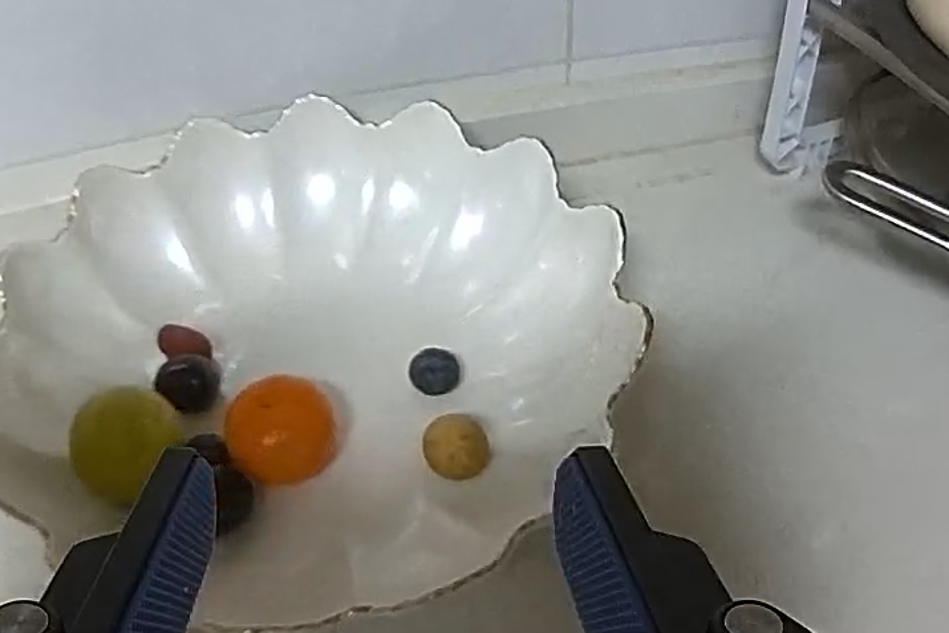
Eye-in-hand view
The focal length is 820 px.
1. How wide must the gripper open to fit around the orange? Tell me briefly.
Best guess: 4.4cm.
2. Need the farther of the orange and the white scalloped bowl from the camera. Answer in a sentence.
The white scalloped bowl is farther.
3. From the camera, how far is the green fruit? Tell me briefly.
Looks like 30.4cm.
